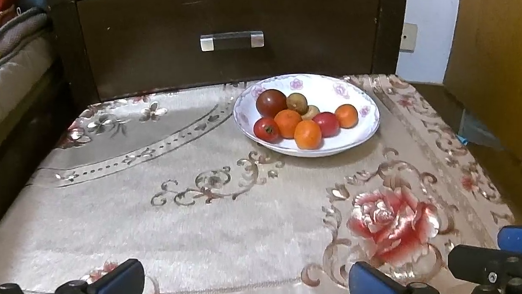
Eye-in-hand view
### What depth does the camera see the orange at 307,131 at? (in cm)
Its depth is about 33.3 centimeters.

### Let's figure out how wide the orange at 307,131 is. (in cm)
Just about 3.0 centimeters.

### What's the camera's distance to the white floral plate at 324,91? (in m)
About 0.420 meters from the camera.

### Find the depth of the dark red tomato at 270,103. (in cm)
Maybe 37.0 centimeters.

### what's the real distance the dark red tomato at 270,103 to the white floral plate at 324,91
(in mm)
About 101 millimeters, straight-line.

